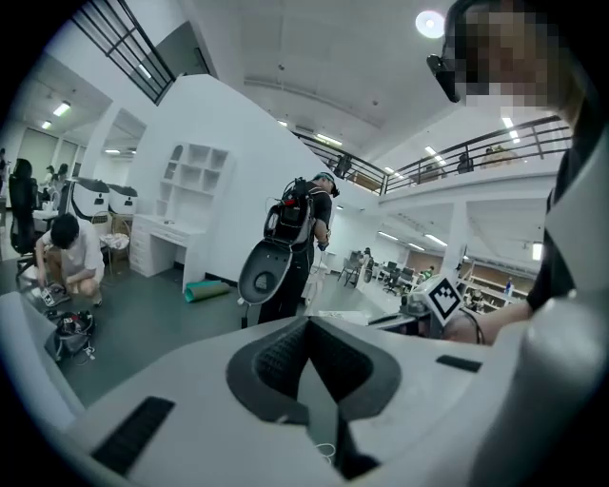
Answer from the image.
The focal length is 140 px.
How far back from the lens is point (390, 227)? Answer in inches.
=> 226.9
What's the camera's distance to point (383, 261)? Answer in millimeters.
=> 6286
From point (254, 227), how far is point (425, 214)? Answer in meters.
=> 4.172
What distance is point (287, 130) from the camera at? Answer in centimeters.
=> 185.6
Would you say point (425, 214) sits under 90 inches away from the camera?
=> No.
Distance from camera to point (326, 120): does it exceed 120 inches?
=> Yes.
